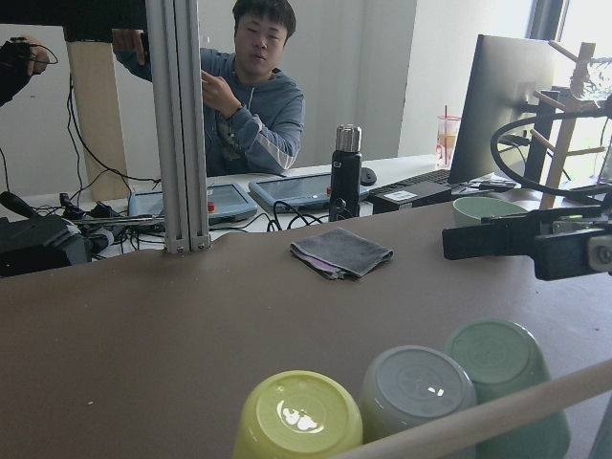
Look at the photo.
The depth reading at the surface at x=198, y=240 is 70.0 centimeters.
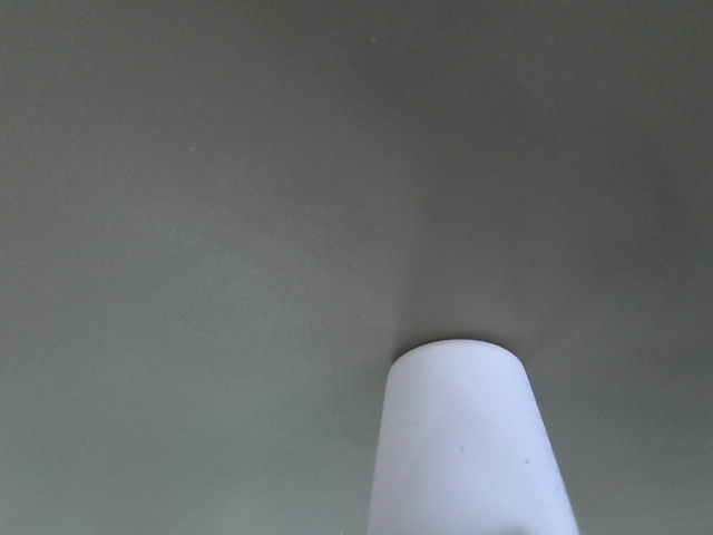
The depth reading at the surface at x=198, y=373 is 23.0 centimeters.
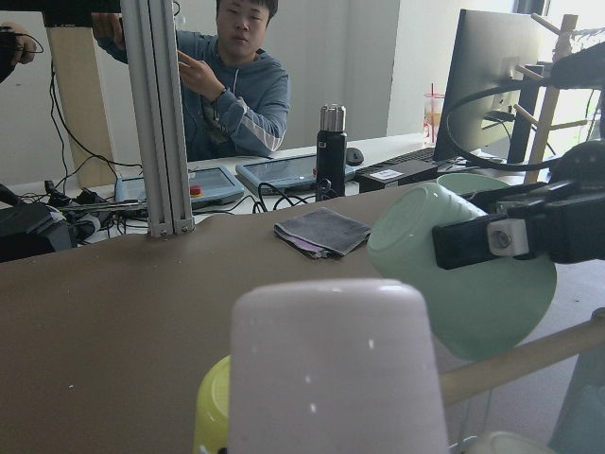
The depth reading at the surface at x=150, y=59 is 59.1 centimeters.
